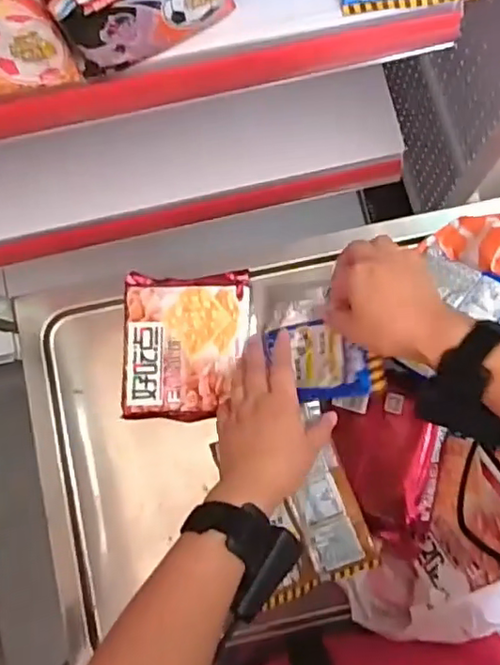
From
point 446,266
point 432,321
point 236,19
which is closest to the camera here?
point 432,321

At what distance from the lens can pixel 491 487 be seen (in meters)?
0.491

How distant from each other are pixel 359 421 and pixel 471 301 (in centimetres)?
14.9

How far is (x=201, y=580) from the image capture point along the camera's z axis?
1.306ft

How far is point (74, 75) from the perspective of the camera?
0.475 m

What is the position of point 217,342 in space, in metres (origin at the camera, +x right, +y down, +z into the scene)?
(-0.029, 0.009, 0.586)

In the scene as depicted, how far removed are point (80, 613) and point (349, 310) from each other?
39.2 cm

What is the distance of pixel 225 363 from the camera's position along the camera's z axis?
58.5 centimetres

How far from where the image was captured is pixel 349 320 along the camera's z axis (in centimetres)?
46.1

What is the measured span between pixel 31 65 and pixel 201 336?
0.264 m

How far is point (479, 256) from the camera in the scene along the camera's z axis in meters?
0.543

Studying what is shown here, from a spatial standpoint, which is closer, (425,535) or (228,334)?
(425,535)

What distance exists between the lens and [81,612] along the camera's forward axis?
0.599 meters

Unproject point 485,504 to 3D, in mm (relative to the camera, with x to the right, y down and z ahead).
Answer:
(197, 144, 490)

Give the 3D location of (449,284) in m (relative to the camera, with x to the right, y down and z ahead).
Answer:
(0.186, -0.045, 0.542)

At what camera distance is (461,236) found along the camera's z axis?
569mm

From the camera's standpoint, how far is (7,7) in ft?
1.369

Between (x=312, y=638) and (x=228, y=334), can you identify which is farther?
(x=228, y=334)

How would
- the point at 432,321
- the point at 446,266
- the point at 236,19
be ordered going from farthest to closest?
the point at 446,266, the point at 236,19, the point at 432,321

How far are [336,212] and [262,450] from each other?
78.8 centimetres

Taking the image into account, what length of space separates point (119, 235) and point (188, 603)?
54.2 cm

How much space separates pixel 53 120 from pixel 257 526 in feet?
2.114

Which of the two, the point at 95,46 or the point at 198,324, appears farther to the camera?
the point at 198,324
